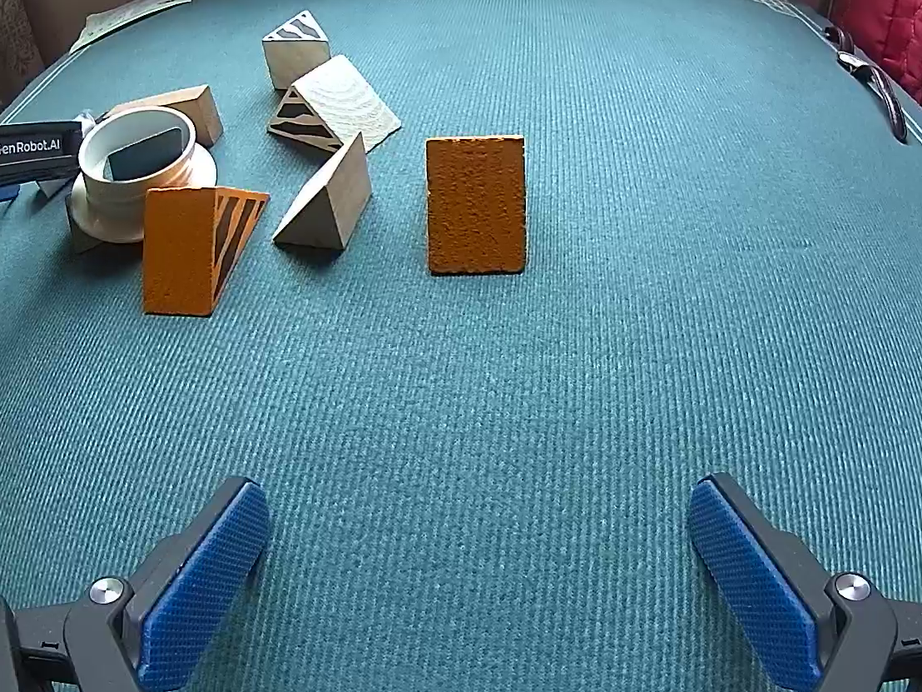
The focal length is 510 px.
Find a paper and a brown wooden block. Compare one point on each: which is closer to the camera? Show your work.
Paper: pixel (101, 25), depth ≈ 36.8 cm
Brown wooden block: pixel (475, 175), depth ≈ 14.7 cm
Comparison: 14.7 < 36.8
Answer: brown wooden block
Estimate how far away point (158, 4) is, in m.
0.373
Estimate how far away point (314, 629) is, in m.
0.095
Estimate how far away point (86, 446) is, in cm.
11.7
